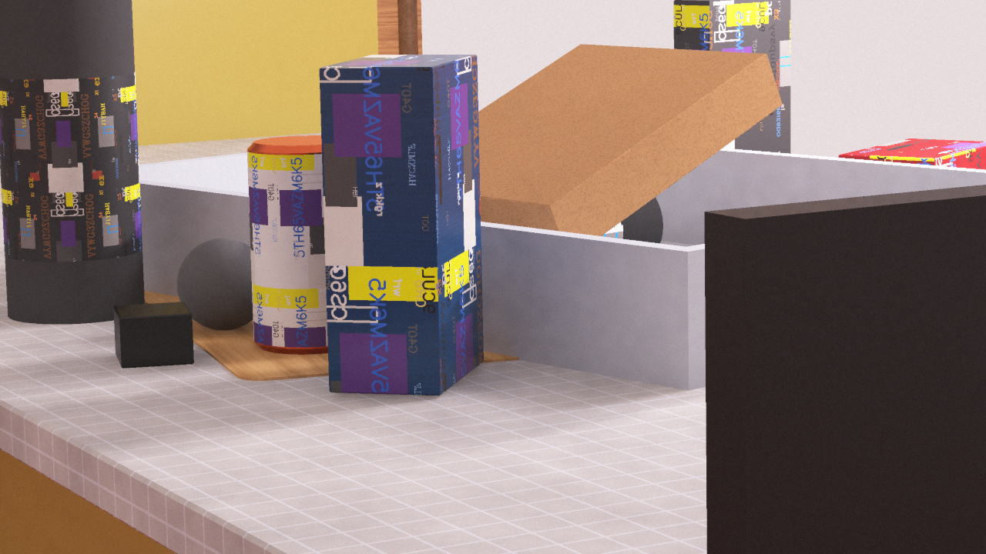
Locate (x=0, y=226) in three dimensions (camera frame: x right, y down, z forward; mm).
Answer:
(-405, -42, 2046)

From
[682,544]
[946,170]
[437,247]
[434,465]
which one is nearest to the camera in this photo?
[682,544]

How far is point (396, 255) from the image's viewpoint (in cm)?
131.2

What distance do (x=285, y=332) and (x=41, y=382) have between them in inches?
5.72

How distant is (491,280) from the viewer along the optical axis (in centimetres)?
143.1

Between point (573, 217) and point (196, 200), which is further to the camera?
point (196, 200)

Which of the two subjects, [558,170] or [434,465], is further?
[558,170]

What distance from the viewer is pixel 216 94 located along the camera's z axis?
8.918 feet

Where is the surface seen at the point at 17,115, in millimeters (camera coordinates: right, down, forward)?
(-298, -102, 1559)

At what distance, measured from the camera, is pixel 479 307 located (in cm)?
139.7

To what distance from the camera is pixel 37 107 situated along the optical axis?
5.092 ft

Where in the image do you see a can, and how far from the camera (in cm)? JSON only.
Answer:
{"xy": [287, 245], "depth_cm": 143.1}

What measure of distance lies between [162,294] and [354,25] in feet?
3.793

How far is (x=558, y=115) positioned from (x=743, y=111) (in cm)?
11.9

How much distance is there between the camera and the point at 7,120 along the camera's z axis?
156.7 cm

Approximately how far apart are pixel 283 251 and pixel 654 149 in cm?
24.2

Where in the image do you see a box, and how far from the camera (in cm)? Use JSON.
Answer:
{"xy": [401, 222], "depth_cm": 130.8}

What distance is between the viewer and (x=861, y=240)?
0.704m

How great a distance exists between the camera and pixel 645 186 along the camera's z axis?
1.514 metres
